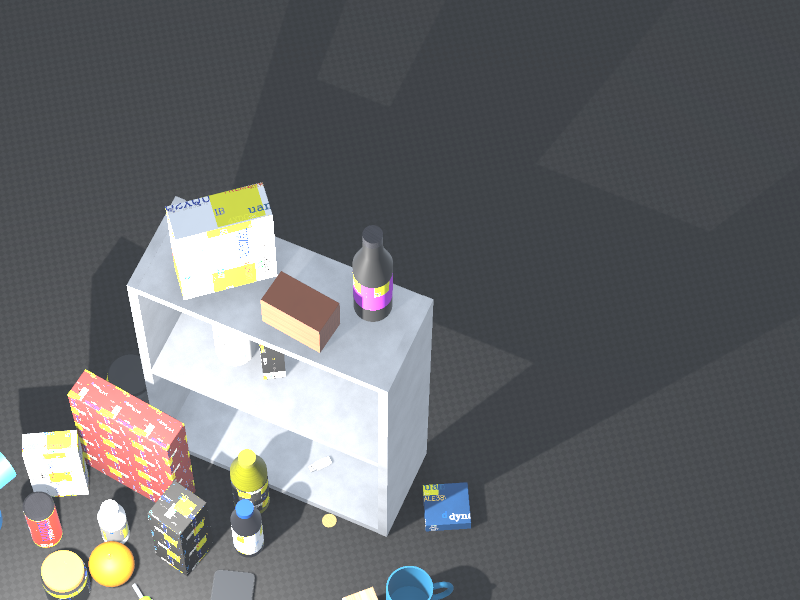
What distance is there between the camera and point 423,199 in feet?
15.585

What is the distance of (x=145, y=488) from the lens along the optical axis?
4448mm

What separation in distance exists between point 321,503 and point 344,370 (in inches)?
23.30

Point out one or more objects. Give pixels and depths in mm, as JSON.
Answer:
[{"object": "bottle", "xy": [372, 277], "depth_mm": 3838}, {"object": "jar", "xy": [65, 577], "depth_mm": 4321}]

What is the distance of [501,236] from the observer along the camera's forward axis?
15.479 ft

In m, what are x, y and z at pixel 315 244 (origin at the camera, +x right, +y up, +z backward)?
(-0.153, 0.100, -4.708)

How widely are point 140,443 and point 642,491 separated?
2.899 feet

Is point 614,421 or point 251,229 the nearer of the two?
point 251,229

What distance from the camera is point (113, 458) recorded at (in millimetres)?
4405

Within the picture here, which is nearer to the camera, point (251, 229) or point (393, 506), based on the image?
point (251, 229)

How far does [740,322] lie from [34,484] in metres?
1.279

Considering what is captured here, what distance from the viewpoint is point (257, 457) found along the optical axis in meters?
4.363

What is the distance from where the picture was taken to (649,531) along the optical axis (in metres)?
4.469

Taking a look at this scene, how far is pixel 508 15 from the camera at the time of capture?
16.162 ft

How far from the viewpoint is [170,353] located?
4266 mm

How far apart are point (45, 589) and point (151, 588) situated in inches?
7.28

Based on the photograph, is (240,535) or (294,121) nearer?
(240,535)

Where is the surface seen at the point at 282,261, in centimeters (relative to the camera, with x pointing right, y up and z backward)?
(-18.1, 5.9, -401.2)
